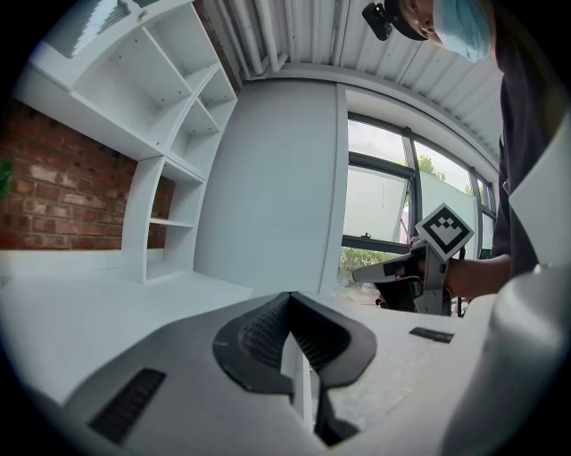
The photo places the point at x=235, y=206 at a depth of 39.3 inches.
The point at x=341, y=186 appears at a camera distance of 37.9 inches.
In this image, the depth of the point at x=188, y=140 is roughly 27.2 inches.
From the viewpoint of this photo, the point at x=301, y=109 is 41.2 inches away.
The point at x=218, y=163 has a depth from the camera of 41.0 inches.
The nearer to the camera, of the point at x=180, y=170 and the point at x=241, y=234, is the point at x=180, y=170.
